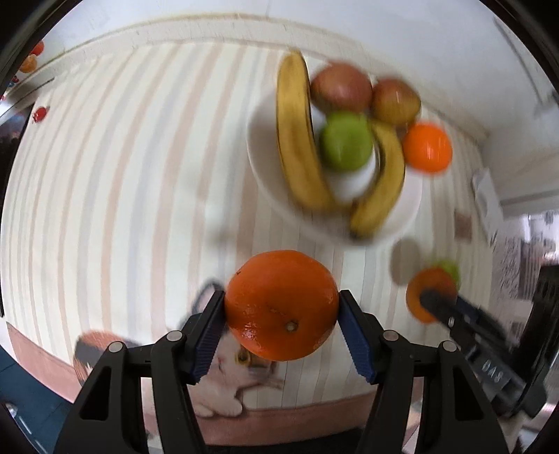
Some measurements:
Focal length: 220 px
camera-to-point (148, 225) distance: 0.17 metres.
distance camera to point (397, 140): 0.19 metres.
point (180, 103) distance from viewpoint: 0.18 metres.
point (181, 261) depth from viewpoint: 0.18 metres.
